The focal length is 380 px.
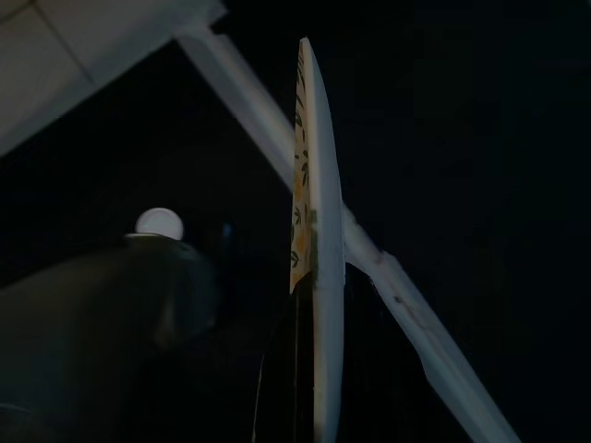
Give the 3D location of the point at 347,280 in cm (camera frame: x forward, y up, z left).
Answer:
(8.3, -1.4, -1.1)

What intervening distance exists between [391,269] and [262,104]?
0.34 meters

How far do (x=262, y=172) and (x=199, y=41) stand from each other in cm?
25.0

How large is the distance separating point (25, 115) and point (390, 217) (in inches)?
25.72

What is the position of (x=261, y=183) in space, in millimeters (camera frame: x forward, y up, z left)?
(613, 58, 59)

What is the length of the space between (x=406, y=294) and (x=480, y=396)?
0.640 feet

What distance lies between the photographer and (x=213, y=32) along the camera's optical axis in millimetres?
630

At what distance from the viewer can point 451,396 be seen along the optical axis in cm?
58.6

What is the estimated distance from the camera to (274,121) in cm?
61.9

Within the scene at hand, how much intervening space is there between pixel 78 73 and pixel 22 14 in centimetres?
14.8

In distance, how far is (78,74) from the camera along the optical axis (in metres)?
0.65

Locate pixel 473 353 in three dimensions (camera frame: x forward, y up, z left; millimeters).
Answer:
(589, -212, -277)

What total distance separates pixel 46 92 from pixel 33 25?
12.3cm

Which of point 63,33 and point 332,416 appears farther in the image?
point 63,33

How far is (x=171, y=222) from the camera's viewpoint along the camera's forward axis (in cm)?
59.5

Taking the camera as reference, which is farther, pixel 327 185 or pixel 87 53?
pixel 87 53

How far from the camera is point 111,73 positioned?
2.106ft

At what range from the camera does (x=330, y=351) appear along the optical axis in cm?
7.0

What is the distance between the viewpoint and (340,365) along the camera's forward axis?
6.9 cm

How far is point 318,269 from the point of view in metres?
0.08
